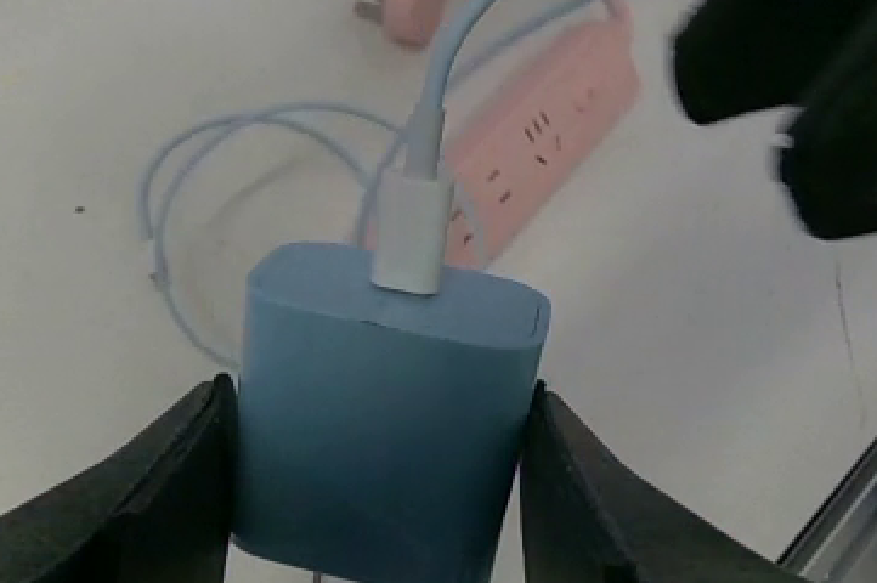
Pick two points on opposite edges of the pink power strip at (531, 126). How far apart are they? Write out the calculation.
Actual size ≈ 5.6 cm
Endpoints: (494, 94), (578, 168)
Apparent size = √((578 − 494)² + (168 − 94)²) = 112 px
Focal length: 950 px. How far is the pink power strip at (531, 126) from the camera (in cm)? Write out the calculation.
Distance from the camera = focal length × actual size ÷ apparent size = 950 × 5.6 ÷ 112 = 47.5 cm
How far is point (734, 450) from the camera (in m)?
0.468
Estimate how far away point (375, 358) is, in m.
0.128
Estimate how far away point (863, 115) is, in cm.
9.3
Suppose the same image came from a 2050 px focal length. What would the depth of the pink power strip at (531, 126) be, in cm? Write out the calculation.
Distance from the camera = focal length × actual size ÷ apparent size = 2050 × 5.6 ÷ 112 = 102.5 cm
